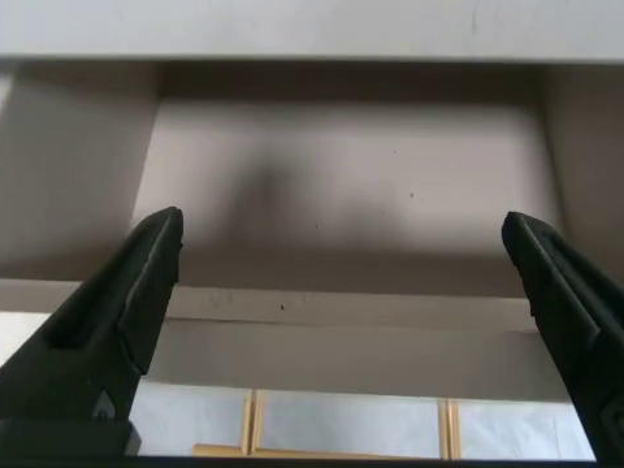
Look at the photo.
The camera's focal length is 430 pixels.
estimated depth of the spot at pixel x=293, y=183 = 326 millimeters.
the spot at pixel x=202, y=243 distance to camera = 318 millimeters.
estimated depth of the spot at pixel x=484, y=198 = 311 millimeters.
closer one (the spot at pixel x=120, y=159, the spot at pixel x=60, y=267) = The spot at pixel x=60, y=267.
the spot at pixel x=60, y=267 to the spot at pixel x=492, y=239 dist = 276 millimeters.
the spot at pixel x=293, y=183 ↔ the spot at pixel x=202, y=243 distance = 82 millimeters.
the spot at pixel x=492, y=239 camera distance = 301 millimeters.
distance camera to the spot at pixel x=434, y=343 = 129 millimeters.
